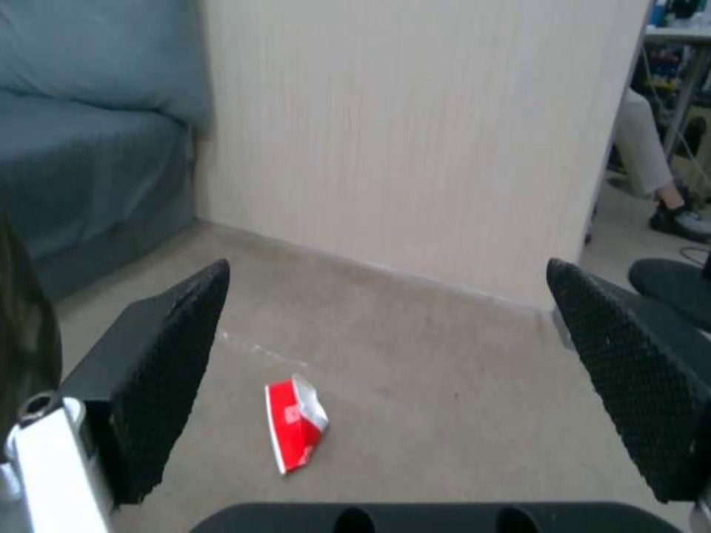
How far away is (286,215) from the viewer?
1.21 meters

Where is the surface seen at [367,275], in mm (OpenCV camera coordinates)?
(35, 16, 1116)

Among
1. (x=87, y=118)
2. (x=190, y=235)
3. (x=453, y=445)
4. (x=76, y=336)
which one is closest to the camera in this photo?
(x=453, y=445)

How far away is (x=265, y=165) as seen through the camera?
3.819ft

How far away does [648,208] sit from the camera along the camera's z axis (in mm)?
2082

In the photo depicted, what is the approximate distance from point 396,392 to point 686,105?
273.8cm

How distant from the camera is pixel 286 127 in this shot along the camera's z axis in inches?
43.33

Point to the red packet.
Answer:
[295,422]

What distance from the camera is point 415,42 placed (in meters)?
0.92

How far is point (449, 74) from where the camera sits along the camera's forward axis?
928mm

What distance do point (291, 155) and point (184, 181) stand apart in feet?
1.19

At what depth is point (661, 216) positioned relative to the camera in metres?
1.81

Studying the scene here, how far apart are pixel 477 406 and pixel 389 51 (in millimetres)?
695

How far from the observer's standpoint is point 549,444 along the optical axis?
70.3 cm

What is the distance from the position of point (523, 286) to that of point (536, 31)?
1.691ft

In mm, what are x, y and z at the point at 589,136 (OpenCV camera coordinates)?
(576, -246, 888)

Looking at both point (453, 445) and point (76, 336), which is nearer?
point (453, 445)

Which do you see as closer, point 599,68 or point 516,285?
point 599,68
